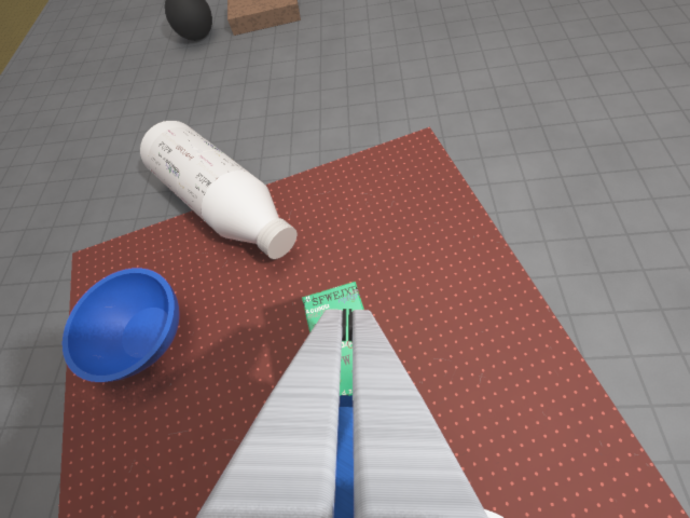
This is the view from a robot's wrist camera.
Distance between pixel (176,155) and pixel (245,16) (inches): 11
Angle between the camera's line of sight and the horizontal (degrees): 63
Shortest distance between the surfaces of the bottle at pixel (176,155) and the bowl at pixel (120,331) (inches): 2
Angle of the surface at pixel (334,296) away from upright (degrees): 90
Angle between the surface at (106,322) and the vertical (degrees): 35
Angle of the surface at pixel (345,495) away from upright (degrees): 90
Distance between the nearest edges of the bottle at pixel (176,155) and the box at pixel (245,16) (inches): 8
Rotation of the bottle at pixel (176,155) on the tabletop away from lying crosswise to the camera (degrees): 43
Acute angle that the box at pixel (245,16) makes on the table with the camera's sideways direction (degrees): 9
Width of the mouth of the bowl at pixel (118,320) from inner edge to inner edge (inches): 3
